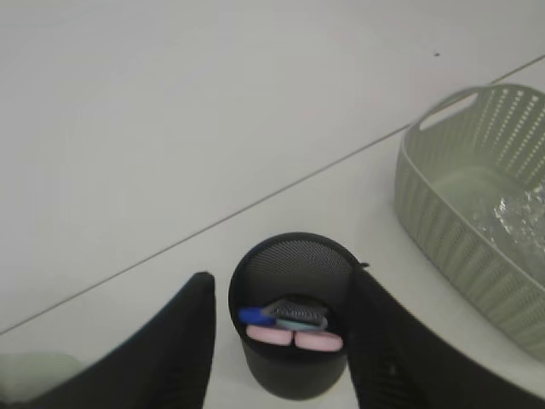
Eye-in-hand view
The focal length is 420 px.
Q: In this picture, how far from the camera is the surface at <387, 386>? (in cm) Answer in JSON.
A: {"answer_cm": 8.2}
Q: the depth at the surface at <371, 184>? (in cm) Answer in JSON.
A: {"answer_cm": 41.4}
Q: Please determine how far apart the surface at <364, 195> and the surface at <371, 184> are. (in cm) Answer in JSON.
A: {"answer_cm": 1.6}
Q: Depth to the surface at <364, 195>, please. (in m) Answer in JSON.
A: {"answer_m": 0.406}
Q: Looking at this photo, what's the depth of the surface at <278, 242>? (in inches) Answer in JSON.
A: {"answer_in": 10.3}
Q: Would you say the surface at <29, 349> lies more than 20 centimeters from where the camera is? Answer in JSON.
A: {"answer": true}
